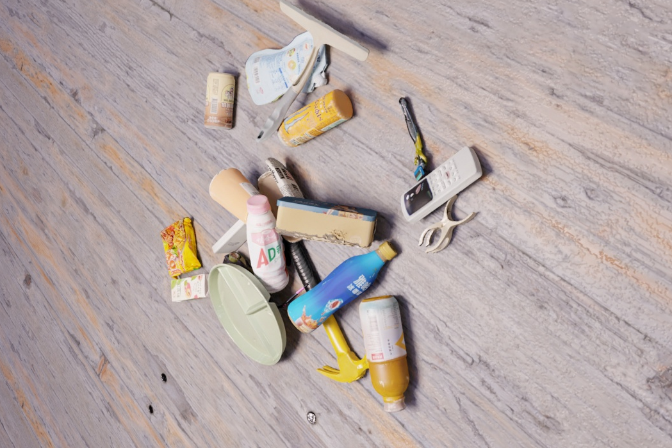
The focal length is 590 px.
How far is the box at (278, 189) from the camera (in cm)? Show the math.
Edges: (266, 171), (301, 240)
True size ≈ 14.6 cm
Apparent size = √((301 − 266)² + (240 − 171)²) = 77 px
Distance from the camera = focal length × true size ÷ apparent size = 590 × 14.6 ÷ 77 = 111.9 cm
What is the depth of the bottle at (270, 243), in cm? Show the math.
Edges: (255, 195), (274, 293)
True size ≈ 18.8 cm
Apparent size = √((274 − 255)² + (293 − 195)²) = 100 px
Distance from the camera = focal length × true size ÷ apparent size = 590 × 18.8 ÷ 100 = 110.9 cm
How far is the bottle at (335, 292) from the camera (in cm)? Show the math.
Edges: (293, 324), (392, 246)
True size ≈ 22.0 cm
Apparent size = √((392 − 293)² + (324 − 246)²) = 126 px
Distance from the camera = focal length × true size ÷ apparent size = 590 × 22.0 ÷ 126 = 103.0 cm
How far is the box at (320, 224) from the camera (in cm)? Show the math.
Edges: (277, 215), (374, 230)
True size ≈ 16.9 cm
Apparent size = √((374 − 277)² + (230 − 215)²) = 98 px
Distance from the camera = focal length × true size ÷ apparent size = 590 × 16.9 ÷ 98 = 101.7 cm
